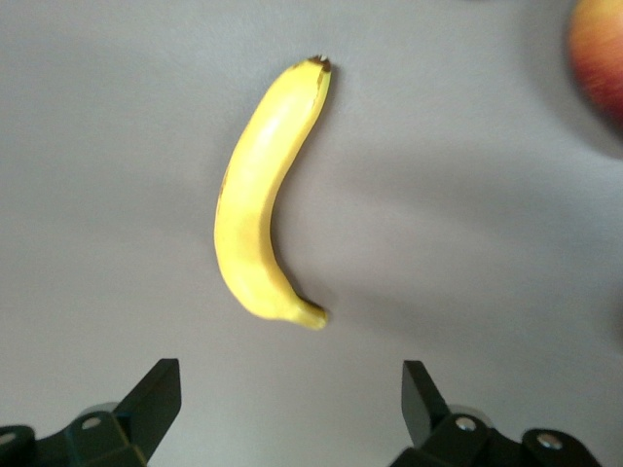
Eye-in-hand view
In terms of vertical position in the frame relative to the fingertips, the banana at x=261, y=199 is further up.
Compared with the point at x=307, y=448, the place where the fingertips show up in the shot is higher.
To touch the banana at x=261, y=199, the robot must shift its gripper 2.5 centimetres left, 7.9 centimetres up and 9.4 centimetres forward.
